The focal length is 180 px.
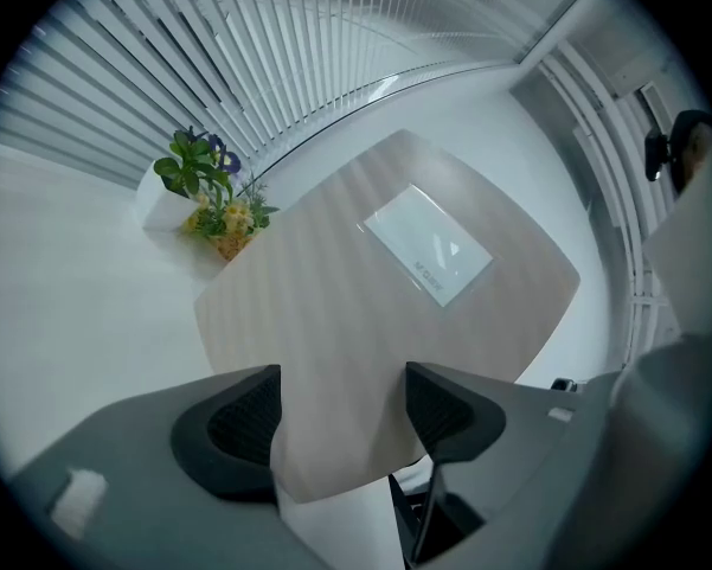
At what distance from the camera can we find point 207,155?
143mm

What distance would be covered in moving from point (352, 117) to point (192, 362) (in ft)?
1.89

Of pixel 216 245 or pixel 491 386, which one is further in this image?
pixel 216 245

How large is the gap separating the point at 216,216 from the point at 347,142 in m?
0.42

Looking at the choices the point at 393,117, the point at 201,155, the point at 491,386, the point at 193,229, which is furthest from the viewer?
the point at 393,117

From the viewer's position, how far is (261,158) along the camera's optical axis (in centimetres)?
34.0

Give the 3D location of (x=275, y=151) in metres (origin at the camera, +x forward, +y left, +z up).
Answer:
(0.340, 0.191, 0.319)

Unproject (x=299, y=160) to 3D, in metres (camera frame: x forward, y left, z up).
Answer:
(0.386, 0.144, 0.318)

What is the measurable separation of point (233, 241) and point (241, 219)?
4.1 centimetres

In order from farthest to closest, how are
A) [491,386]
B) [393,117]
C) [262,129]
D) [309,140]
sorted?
[393,117] → [309,140] → [262,129] → [491,386]

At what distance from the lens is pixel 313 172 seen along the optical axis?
18.13 inches

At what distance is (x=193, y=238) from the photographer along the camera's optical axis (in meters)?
0.23

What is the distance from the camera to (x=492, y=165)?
586 millimetres

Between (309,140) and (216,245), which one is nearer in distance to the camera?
(216,245)

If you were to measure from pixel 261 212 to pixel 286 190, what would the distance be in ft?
0.63

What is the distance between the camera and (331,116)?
0.34 m

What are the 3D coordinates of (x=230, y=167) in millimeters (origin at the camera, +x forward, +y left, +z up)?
(173, 160, 149)

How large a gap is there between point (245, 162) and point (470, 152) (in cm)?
85.3

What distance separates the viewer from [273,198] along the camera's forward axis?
445 millimetres

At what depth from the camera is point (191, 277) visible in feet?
0.60

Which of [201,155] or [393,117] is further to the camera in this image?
[393,117]

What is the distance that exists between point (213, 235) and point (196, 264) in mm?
93

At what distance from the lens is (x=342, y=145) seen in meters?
0.44
